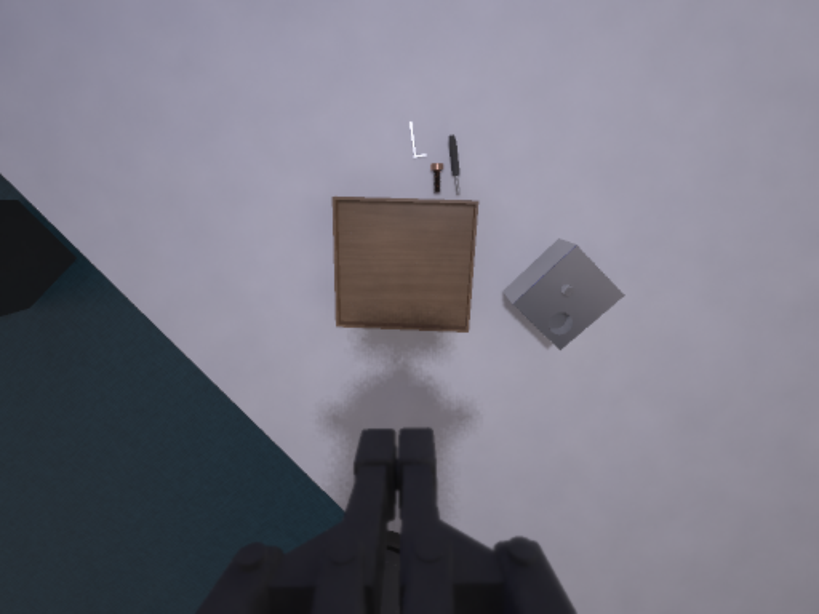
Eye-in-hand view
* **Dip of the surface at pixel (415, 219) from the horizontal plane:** 0°
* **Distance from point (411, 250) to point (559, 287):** 14.7 centimeters
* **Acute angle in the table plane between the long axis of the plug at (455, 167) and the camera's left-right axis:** 81°
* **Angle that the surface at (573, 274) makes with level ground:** 0°
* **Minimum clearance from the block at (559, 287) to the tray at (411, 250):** 3.4 centimeters
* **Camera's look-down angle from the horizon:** 73°
